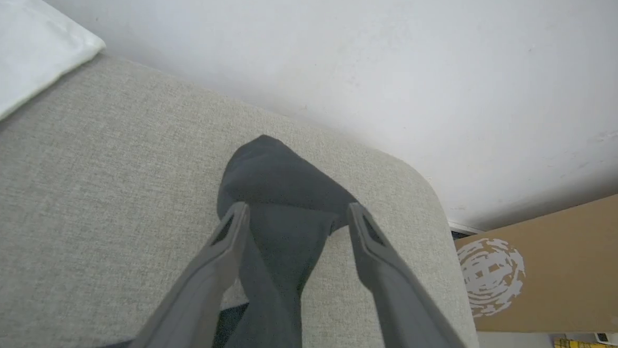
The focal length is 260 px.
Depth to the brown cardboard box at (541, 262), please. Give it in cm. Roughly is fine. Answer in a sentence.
The brown cardboard box at (541, 262) sits 56 centimeters from the camera.
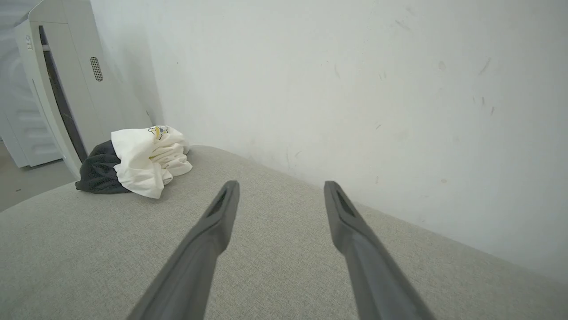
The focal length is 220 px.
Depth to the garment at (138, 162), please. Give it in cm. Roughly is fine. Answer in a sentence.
The garment at (138, 162) sits 37 centimeters from the camera.
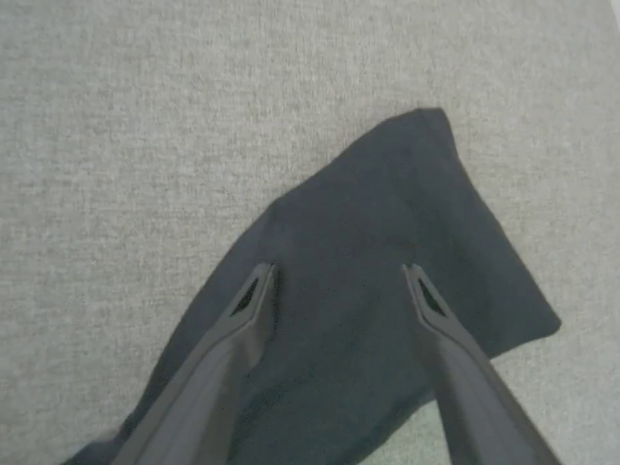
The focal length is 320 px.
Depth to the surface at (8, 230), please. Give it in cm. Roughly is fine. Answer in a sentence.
The surface at (8, 230) sits 11 centimeters from the camera.
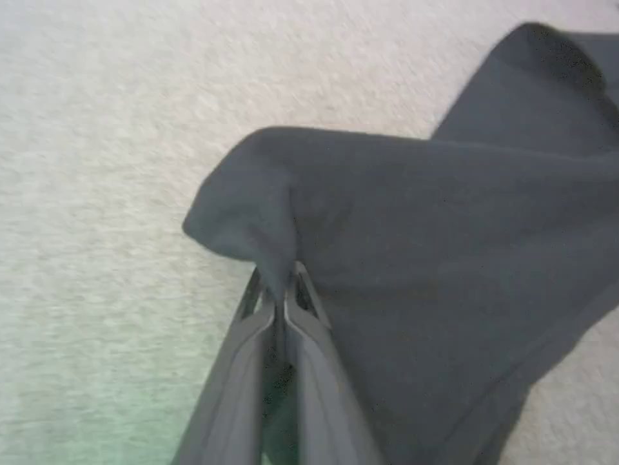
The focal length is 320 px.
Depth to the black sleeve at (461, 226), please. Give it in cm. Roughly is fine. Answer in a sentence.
The black sleeve at (461, 226) sits 13 centimeters from the camera.
